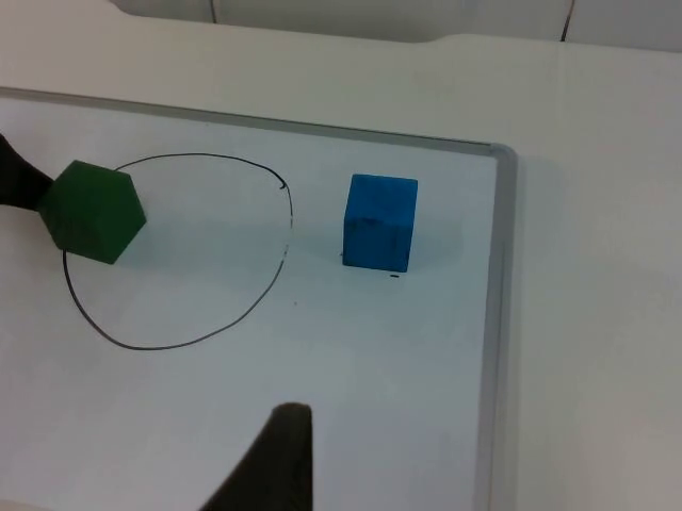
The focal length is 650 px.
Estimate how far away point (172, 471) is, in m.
0.385
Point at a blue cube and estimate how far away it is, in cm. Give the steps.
Position in the image: (379, 223)
Endpoints: (373, 269), (384, 177)
Size in the image = √((384 - 373)² + (269 - 177)²) = 93 px
Actual size ≈ 6.8 cm
Depth = focal length × actual size / size in the image = 650 × 6.8 / 93 = 47.5 cm
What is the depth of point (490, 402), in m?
0.413
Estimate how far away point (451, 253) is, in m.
0.495
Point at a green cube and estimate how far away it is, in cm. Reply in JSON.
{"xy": [94, 211], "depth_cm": 45.8}
